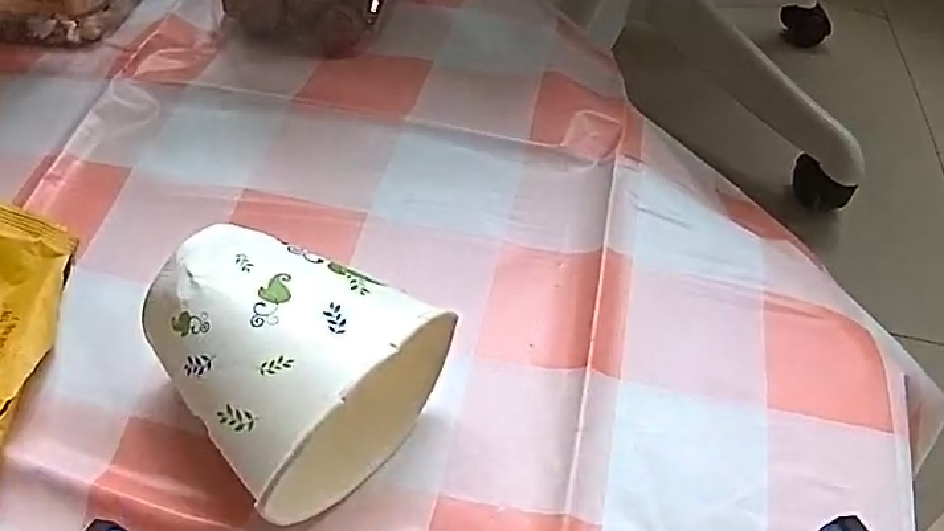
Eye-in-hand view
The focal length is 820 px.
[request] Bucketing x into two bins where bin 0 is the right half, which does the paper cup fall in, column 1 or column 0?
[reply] Column 1
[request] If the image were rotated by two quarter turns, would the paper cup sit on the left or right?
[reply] Right
